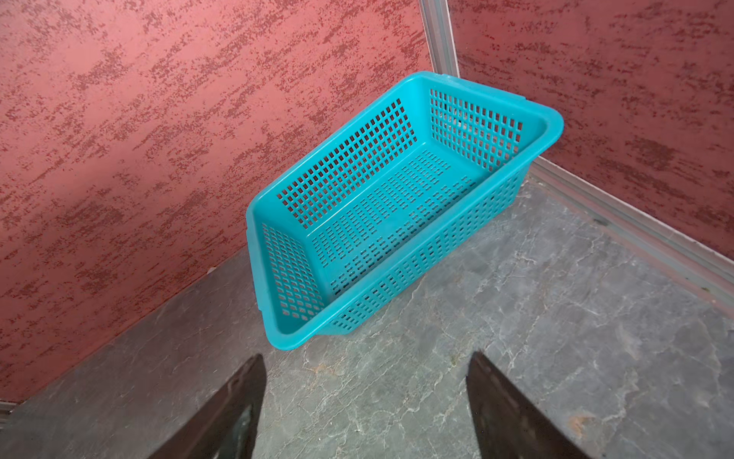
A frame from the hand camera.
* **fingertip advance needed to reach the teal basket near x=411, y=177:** 14 in
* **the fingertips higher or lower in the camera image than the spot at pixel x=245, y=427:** higher
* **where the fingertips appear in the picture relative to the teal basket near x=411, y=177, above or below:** below
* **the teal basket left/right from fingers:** right: 3 in
